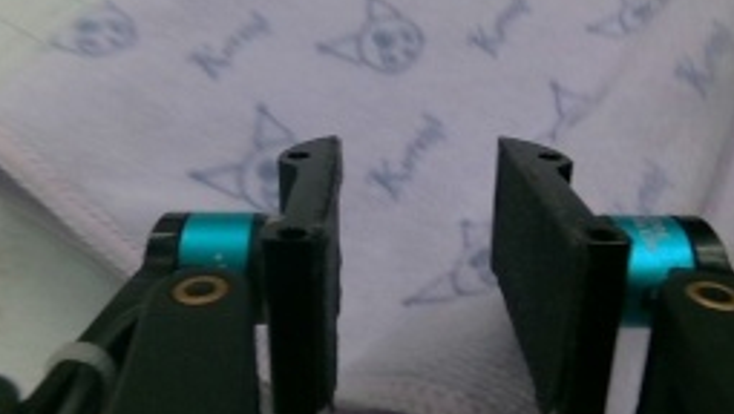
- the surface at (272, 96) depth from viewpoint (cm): 17
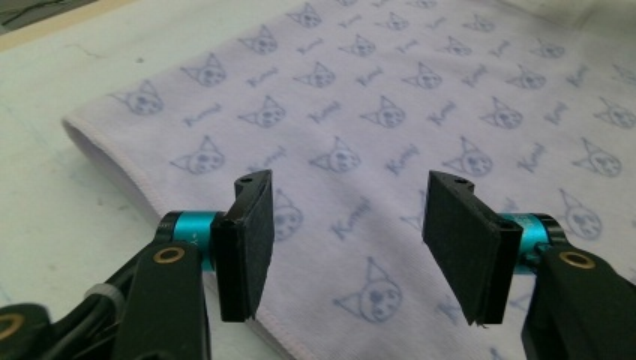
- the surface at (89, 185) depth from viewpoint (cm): 19
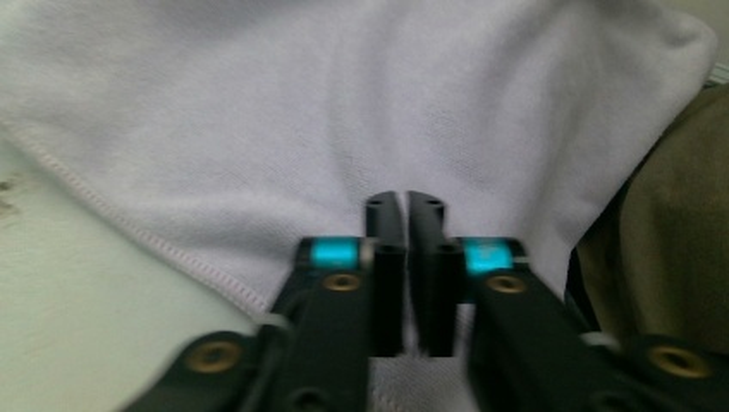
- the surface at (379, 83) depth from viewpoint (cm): 18
